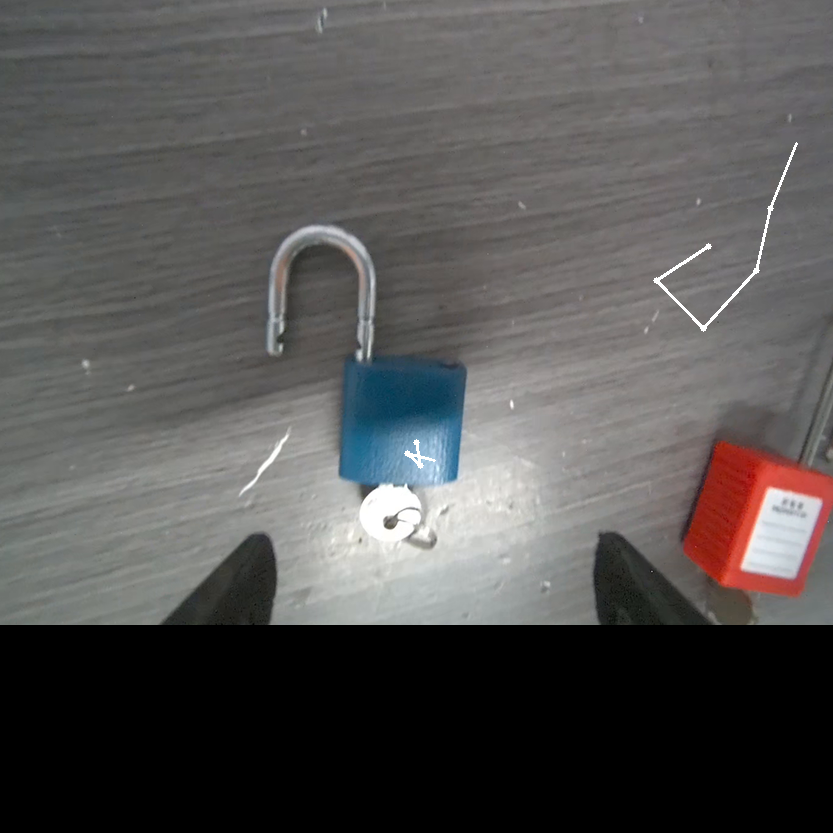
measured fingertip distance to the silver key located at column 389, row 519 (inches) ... 1.7
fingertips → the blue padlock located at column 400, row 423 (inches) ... 1.5
